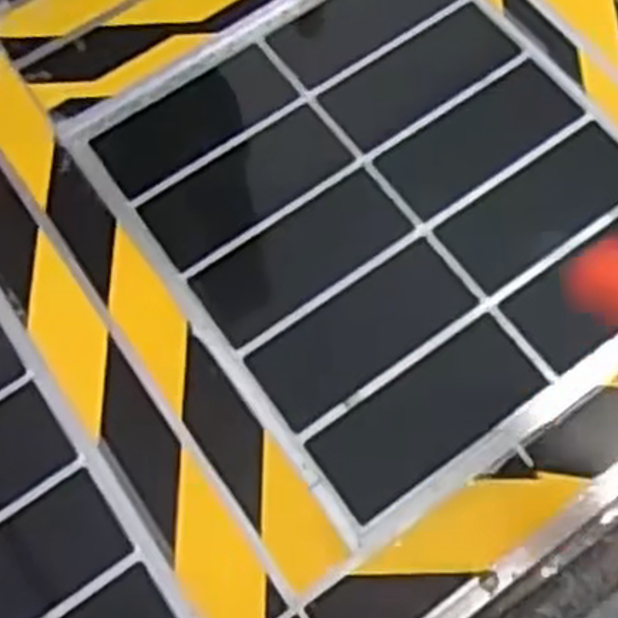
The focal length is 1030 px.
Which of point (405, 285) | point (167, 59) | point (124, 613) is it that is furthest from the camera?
point (167, 59)

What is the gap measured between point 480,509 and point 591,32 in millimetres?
323

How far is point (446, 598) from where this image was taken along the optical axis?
1.777 ft

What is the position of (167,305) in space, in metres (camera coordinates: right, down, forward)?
(-0.083, -0.003, 0.606)

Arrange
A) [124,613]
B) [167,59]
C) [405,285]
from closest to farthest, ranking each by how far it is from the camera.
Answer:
1. [124,613]
2. [405,285]
3. [167,59]

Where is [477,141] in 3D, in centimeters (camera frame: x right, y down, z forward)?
(10.7, -10.6, 64.2)

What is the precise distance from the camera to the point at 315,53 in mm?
676

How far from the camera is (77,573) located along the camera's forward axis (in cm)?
55.5

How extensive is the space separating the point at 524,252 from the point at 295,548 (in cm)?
21.5

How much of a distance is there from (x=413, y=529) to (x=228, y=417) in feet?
0.382

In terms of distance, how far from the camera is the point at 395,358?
58.9cm

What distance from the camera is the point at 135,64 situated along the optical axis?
665mm

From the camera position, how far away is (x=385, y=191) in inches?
24.69

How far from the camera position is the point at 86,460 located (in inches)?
22.66

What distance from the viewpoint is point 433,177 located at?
63.2 centimetres

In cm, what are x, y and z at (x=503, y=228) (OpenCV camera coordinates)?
(11.7, -4.9, 61.7)

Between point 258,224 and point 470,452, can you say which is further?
point 258,224

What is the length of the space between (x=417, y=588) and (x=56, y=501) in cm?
19.7

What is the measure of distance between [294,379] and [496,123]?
21.2 centimetres

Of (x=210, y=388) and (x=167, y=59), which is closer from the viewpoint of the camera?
(x=210, y=388)

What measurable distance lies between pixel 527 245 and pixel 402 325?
91 millimetres

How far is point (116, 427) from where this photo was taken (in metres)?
0.582

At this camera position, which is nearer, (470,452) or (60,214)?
(470,452)
